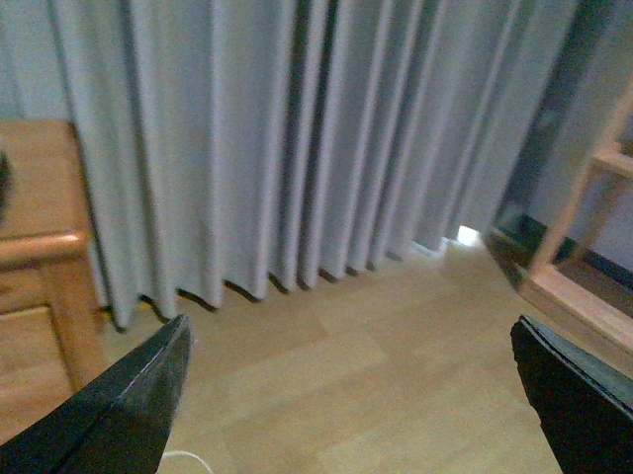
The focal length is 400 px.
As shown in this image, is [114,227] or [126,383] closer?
[126,383]

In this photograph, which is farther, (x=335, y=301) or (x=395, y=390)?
(x=335, y=301)

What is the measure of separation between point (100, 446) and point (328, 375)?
0.916 metres

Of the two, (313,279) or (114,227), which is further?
(313,279)

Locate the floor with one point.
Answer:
(397,287)

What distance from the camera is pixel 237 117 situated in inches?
34.15

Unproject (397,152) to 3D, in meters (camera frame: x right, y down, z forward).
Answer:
(0.228, -0.252, 1.112)

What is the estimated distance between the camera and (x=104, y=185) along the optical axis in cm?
75.3

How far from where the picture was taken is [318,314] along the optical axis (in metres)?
1.103

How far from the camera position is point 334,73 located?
0.852m

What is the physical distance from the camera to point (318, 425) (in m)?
0.823

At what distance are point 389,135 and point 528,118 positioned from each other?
0.481 metres

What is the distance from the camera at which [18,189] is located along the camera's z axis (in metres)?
0.478

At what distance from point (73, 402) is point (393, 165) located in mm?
1127

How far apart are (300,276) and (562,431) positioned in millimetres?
1118

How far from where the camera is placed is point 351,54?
89.4cm

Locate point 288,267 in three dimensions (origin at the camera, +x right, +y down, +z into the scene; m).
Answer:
(-0.079, 0.072, 1.116)

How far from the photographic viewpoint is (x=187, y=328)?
0.100m
